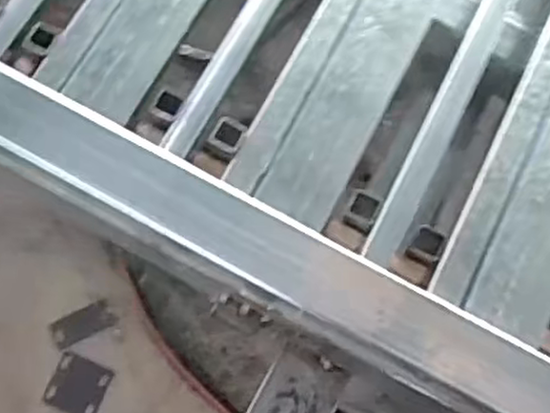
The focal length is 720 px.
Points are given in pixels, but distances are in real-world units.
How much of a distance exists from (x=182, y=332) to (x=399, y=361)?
2.864 ft

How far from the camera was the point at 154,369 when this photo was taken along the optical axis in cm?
129.9

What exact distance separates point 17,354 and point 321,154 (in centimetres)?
96.4

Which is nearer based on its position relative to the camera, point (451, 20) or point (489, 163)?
point (489, 163)

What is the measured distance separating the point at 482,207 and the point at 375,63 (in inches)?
5.20

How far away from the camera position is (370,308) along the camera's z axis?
485 millimetres

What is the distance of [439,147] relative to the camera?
1.794 feet

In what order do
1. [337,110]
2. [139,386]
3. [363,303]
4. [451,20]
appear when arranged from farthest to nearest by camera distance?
[139,386] > [451,20] > [337,110] > [363,303]

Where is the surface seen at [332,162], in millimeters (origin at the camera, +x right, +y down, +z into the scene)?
(40, -32, 525)

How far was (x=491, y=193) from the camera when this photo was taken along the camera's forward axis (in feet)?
1.766

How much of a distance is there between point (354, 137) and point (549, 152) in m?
0.145

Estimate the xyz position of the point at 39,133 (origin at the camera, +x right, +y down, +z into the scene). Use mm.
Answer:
(-170, -53, 498)

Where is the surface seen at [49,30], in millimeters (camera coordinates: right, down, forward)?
(-174, -135, 532)

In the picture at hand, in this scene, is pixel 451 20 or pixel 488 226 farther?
pixel 451 20

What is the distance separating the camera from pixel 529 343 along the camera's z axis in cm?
50.6

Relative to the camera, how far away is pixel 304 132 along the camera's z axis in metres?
0.530

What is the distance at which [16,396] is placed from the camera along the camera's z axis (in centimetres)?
126.5

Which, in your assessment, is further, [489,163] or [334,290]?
[489,163]

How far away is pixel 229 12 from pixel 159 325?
86.2 cm

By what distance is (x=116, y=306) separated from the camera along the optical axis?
1.309 metres

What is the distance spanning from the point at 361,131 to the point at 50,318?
93.3 centimetres

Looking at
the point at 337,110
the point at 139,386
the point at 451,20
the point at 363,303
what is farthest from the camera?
the point at 139,386

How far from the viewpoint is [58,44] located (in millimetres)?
529
